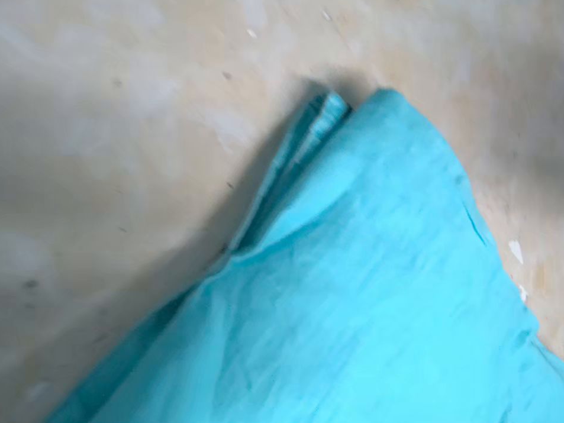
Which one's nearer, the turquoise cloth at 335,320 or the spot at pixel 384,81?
The turquoise cloth at 335,320
